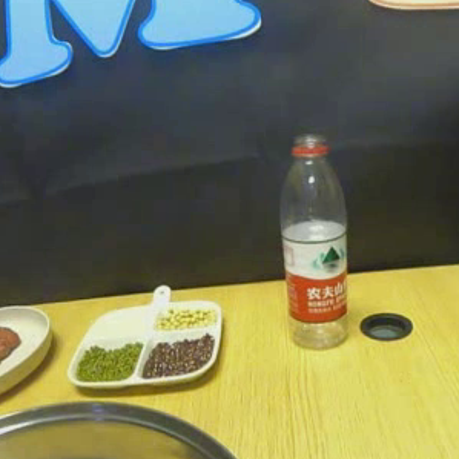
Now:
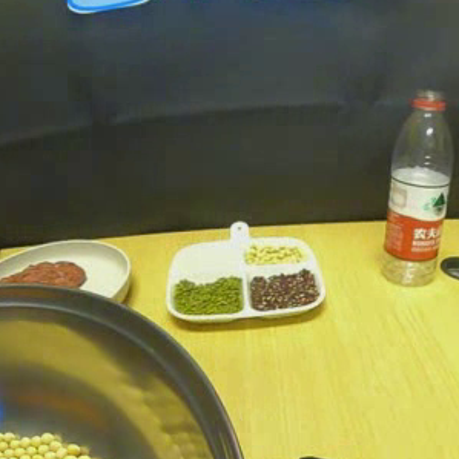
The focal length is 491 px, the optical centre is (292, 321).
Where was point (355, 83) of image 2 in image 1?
[269, 133]
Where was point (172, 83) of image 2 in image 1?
[93, 150]
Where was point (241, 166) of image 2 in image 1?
[166, 228]
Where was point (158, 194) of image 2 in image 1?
[93, 258]
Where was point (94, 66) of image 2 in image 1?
[23, 139]
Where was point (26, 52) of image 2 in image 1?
out of view
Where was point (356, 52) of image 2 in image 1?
[267, 100]
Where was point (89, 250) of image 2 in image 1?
[24, 316]
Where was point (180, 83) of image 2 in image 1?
[99, 149]
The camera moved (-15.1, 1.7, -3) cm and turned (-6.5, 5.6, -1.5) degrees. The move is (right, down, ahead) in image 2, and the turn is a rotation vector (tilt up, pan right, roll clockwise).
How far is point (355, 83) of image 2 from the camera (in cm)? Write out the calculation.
Match in image 1: (269, 133)
Lens distortion: too large to triangulate
Depth: about 54.7 cm
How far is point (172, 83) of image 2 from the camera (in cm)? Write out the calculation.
Match in image 1: (93, 150)
Lens distortion: too large to triangulate
Depth: about 52.9 cm
